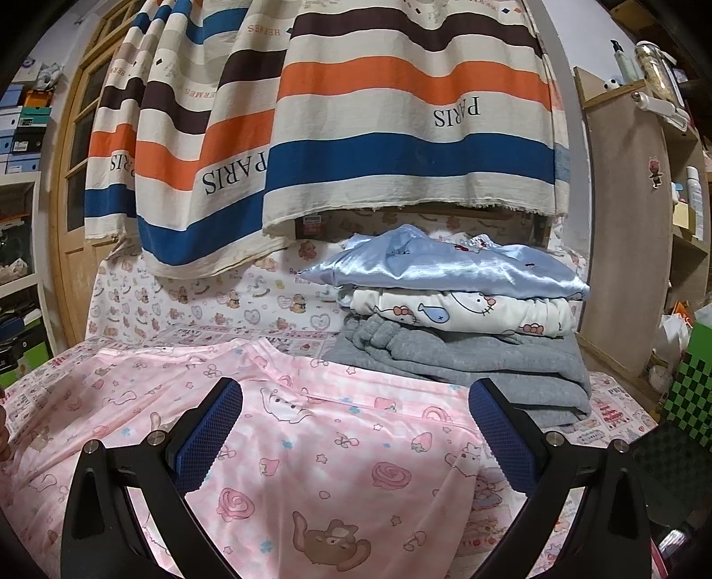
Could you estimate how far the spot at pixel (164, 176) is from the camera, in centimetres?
approximately 35 cm

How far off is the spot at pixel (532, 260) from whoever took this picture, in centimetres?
approximately 26 cm

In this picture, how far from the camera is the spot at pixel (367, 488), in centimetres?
approximately 16 cm

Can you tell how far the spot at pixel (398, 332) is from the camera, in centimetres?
approximately 28 cm

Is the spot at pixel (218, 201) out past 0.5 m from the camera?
nope

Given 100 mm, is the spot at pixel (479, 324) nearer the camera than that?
nope

